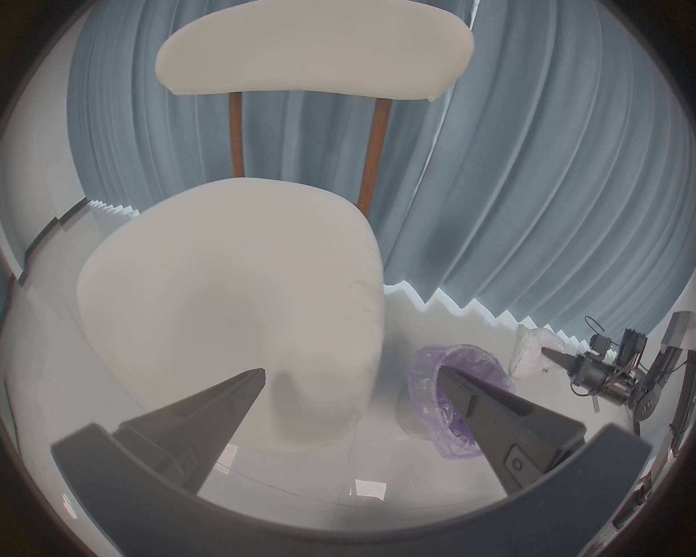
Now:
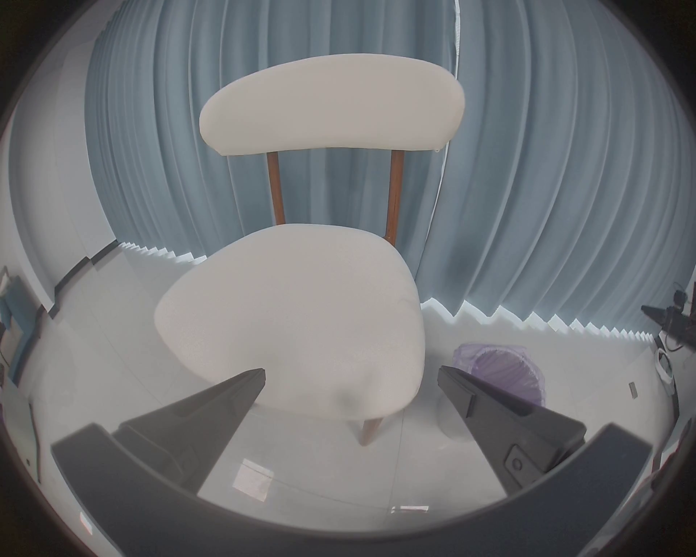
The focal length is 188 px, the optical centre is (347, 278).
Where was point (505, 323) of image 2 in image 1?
[477, 317]
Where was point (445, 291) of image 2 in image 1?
[419, 275]
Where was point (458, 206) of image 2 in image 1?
[446, 185]
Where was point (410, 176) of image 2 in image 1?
[398, 142]
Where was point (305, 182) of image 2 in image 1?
[277, 138]
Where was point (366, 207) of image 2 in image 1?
[342, 170]
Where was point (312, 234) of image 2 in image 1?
[266, 189]
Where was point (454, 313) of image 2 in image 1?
[425, 300]
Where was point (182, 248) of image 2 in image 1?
[146, 207]
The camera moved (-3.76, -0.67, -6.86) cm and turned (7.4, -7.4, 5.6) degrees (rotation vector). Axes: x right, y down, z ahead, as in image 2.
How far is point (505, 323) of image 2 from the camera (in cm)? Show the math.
Same point in image 1: (477, 317)
Lens distortion: too large to triangulate
Depth ~ 72.4 cm
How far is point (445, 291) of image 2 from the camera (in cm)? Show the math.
Same point in image 1: (419, 275)
Lens distortion: too large to triangulate
Depth ~ 75.6 cm
